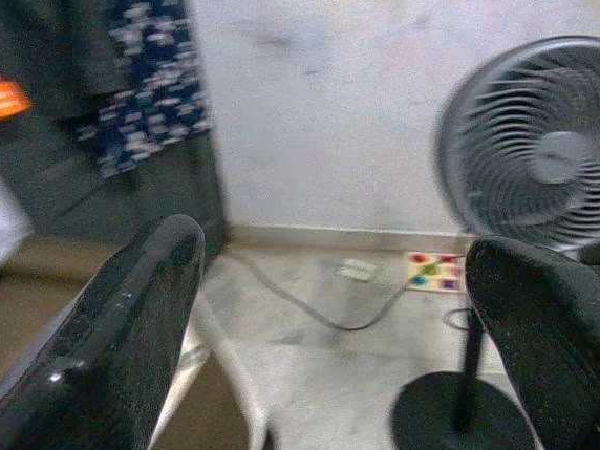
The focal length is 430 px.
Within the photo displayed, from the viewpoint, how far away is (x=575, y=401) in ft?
0.213

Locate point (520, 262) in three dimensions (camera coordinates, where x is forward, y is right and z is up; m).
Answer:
(0.081, 0.043, -0.007)

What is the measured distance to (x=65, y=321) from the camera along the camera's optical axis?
0.062m

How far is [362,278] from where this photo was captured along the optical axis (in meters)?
1.334

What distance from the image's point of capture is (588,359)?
62 millimetres

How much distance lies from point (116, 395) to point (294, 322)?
3.815 feet

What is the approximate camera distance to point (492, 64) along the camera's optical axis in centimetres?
47.6

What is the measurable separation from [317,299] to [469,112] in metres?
0.871

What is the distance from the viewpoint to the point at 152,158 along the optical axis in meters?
1.101

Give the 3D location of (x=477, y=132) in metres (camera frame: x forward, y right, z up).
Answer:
(0.499, 0.211, 0.110)

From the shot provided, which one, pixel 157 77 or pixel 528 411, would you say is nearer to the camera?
pixel 528 411

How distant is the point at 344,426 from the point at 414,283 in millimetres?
516

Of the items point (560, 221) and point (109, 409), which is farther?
point (560, 221)

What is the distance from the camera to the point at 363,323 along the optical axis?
46.29 inches

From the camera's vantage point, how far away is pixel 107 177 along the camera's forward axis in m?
0.945

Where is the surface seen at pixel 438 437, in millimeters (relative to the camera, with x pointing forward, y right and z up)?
(873, 285, -437)

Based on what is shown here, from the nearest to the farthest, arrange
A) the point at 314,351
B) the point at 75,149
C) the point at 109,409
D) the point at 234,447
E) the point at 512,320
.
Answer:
the point at 109,409
the point at 512,320
the point at 234,447
the point at 75,149
the point at 314,351

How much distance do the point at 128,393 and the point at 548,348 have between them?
0.225 feet

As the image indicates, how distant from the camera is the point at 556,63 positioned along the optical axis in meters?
0.466

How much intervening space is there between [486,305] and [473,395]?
0.855 metres

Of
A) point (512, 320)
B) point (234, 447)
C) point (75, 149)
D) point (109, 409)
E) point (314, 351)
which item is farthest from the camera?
point (314, 351)

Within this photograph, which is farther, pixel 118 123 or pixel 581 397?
pixel 118 123
